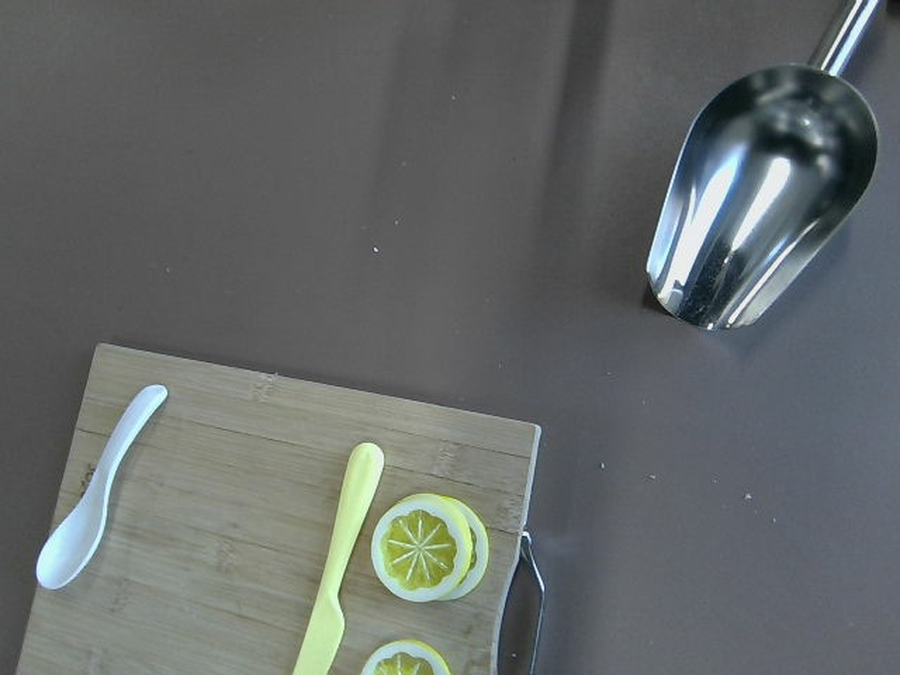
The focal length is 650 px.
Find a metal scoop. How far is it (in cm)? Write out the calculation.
Location: (754, 198)
Opposite edges: (708, 104), (845, 218)
Apparent size = √((845 − 708)² + (218 − 104)²) = 178 px
Physical size ≈ 9.7 cm
Distance = focal length × physical size ÷ apparent size = 650 × 9.7 ÷ 178 = 35.4 cm
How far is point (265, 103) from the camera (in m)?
0.493
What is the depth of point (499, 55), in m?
0.451
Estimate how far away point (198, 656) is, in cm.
41.7
